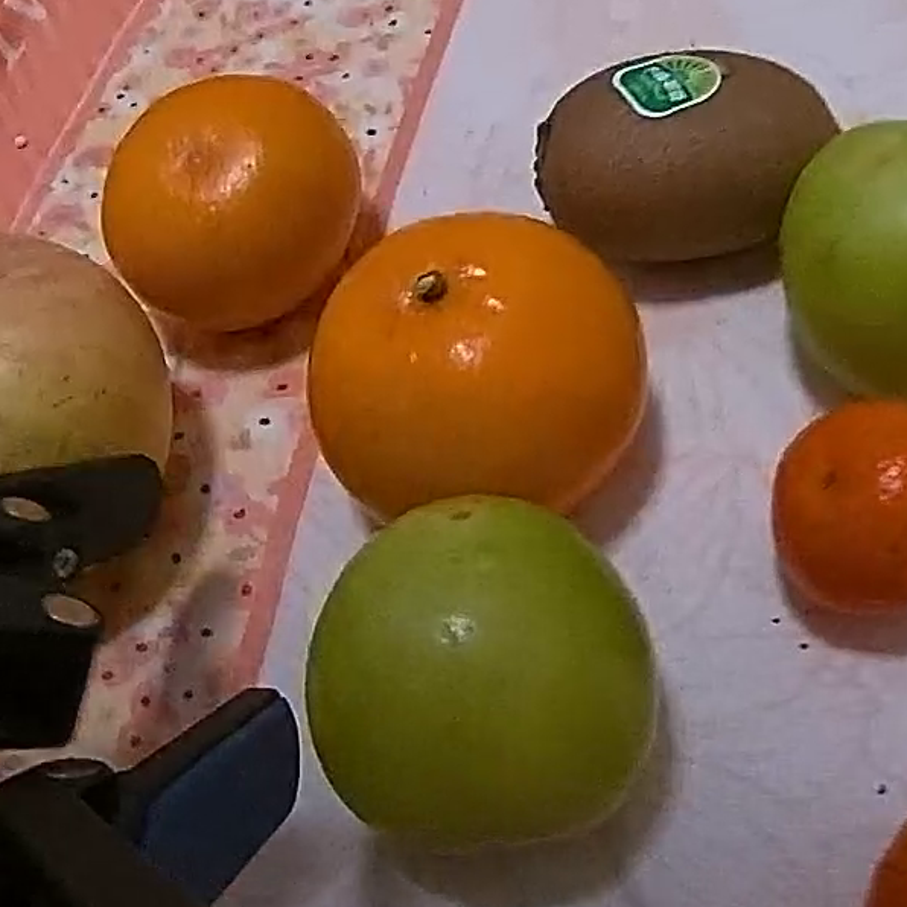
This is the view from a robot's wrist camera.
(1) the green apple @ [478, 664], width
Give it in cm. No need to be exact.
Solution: 5
